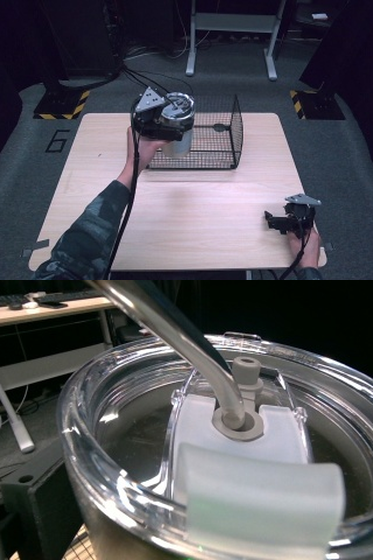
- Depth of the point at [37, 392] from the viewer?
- roughly 2.06 meters
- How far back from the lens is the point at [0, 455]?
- roughly 1.55 meters
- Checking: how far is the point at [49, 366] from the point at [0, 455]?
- roughly 0.67 meters
